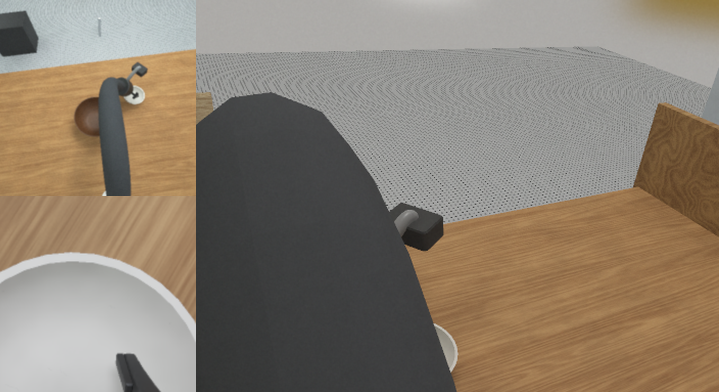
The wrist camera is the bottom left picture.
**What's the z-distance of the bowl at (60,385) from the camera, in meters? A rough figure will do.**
Maybe 0.15 m.

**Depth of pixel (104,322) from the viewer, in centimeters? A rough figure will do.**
Maybe 15 cm.

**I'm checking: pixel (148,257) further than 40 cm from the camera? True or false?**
false

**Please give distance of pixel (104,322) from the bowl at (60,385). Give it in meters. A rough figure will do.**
About 0.03 m apart.

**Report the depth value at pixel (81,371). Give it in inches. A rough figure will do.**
Maybe 6 in.

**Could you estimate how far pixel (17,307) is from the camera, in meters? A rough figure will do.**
About 0.14 m from the camera.

